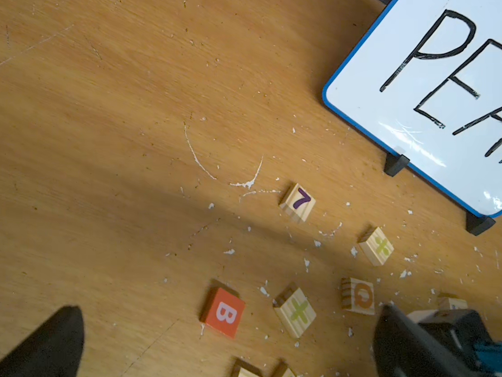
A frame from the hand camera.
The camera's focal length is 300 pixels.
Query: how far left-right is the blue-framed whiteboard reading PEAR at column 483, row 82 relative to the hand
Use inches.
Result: 12.3 in right.
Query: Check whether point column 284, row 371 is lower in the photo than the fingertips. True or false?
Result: True.
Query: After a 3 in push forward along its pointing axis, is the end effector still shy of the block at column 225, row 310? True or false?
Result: True.
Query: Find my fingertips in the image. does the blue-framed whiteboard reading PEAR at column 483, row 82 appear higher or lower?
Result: The blue-framed whiteboard reading PEAR at column 483, row 82 is higher in the image.
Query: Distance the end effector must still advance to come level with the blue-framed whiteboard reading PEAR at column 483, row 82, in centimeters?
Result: 28.5 cm from the fingertips.
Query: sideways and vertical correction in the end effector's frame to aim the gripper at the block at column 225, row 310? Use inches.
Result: The gripper should go 0.3 in right and 6.0 in down.
